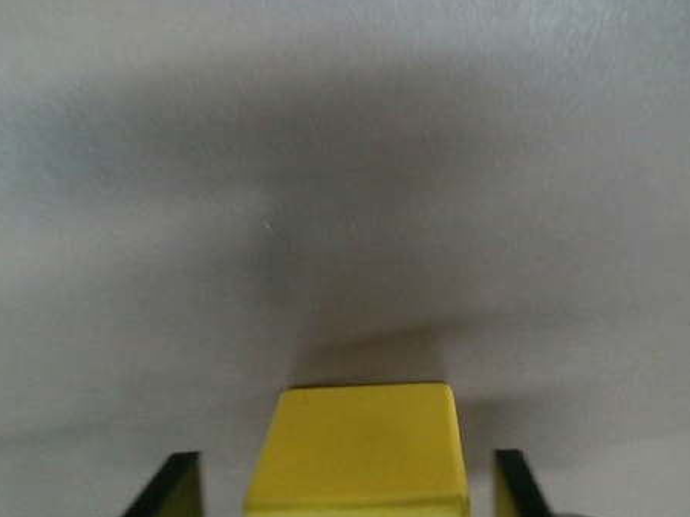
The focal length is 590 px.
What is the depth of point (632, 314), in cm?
16.2
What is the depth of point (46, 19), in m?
0.14
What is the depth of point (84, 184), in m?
0.16
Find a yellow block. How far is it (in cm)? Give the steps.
Position in the image: (357, 497)
Edges: (245, 509), (467, 499)
Span in the image = sqrt((467 - 245)^2 + (509 - 499)^2) = 222 px
Actual span: about 4.6 cm
Depth = focal length * actual span / span in the image = 590 * 4.6 / 222 = 12.2 cm
